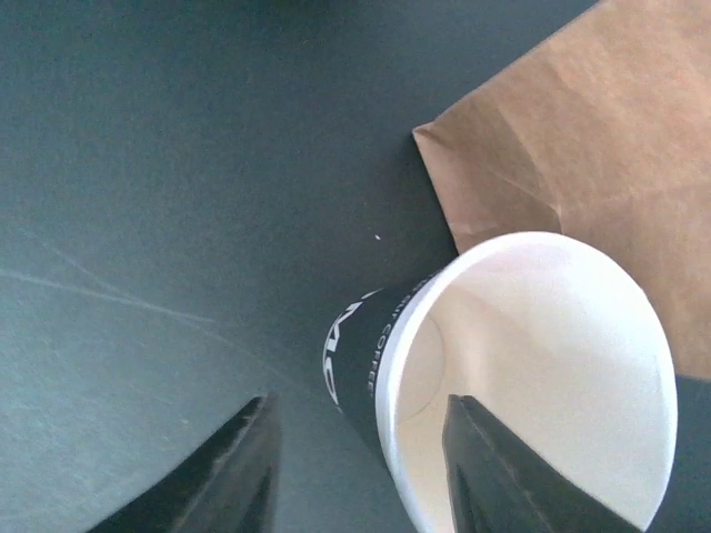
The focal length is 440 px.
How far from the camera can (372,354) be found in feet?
0.40

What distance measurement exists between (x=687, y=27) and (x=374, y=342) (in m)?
0.11

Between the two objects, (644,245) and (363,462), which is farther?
(363,462)

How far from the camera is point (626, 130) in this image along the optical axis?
134 millimetres

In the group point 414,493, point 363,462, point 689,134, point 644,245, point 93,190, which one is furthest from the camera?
point 363,462

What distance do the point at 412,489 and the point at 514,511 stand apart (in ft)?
0.12

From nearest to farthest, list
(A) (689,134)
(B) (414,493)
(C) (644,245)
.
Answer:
1. (B) (414,493)
2. (A) (689,134)
3. (C) (644,245)

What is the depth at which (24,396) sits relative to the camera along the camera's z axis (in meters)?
0.16

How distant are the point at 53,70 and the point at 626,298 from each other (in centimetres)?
22.3

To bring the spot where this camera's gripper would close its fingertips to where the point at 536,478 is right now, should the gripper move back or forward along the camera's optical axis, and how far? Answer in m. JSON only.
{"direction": "back", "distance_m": 0.035}

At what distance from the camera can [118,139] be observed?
181mm

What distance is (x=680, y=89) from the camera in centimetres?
11.6

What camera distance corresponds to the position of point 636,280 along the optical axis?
147 millimetres

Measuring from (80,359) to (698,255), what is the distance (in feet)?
0.72

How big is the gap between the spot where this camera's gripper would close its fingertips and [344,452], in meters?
0.12

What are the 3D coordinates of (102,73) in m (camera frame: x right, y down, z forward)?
(-0.104, -0.082, 0.180)

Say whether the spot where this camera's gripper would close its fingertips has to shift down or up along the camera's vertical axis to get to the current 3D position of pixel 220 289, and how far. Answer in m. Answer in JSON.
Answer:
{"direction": "up", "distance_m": 0.024}

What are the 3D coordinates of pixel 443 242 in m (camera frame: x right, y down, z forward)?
(0.048, -0.013, 0.226)

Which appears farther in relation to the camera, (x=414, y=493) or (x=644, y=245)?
(x=644, y=245)

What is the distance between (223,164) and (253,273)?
0.165 feet

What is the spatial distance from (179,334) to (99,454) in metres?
0.06

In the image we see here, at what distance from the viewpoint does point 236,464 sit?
0.235 ft

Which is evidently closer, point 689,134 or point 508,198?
point 689,134

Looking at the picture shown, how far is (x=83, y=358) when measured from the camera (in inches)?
6.73

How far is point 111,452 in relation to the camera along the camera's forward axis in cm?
17.1

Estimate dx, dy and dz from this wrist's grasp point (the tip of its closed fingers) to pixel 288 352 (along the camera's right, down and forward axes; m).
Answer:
(-0.031, 0.005, 0.101)

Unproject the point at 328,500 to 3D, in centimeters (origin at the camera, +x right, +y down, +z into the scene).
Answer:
(-1.0, 10.6, 19.7)
